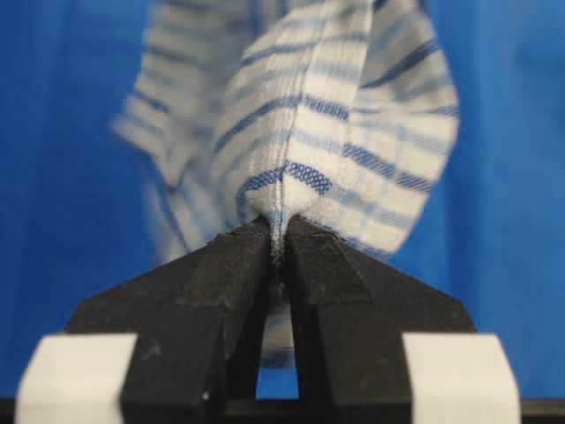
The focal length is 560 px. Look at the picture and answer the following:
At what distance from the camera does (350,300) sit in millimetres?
94

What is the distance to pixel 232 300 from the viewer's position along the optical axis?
9.4 centimetres

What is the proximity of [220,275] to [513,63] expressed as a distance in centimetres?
38.0

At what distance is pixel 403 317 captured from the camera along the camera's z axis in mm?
89

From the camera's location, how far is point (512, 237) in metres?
0.372

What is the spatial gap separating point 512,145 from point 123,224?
10.82 inches

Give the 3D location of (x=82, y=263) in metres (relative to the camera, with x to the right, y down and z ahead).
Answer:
(-0.125, 0.037, 0.367)

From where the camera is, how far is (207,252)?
12.5cm

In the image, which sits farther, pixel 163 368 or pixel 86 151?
pixel 86 151

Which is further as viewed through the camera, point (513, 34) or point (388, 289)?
point (513, 34)

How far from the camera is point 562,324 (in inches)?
13.89

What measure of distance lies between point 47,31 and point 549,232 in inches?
15.30

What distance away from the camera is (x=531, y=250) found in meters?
0.369

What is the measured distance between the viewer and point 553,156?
0.391 metres

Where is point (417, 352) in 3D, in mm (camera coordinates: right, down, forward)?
(20, 20, 78)

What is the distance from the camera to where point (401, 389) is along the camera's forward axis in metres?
0.074

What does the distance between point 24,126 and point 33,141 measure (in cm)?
1.4

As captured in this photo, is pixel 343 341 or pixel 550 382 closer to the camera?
pixel 343 341

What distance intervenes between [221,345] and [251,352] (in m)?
0.040

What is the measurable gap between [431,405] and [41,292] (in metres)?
0.336

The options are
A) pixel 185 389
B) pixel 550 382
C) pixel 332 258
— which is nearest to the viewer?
pixel 185 389

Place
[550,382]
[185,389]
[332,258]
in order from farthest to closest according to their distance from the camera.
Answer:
1. [550,382]
2. [332,258]
3. [185,389]

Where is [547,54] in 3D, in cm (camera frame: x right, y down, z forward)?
(20.6, -11.5, 41.7)
